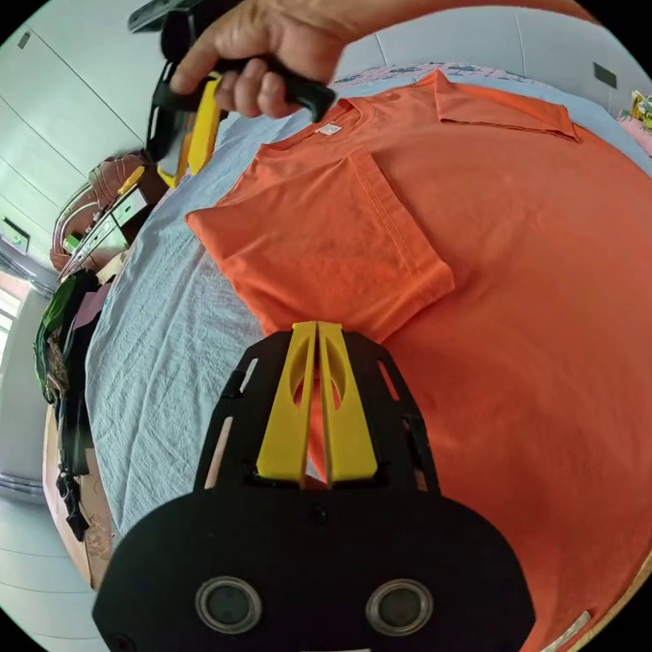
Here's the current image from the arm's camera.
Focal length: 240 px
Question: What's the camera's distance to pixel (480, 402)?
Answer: Its depth is about 12.1 cm.

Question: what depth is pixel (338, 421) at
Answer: Pixel (338, 421) sits about 7.3 cm away.

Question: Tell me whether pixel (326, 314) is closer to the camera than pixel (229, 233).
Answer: yes

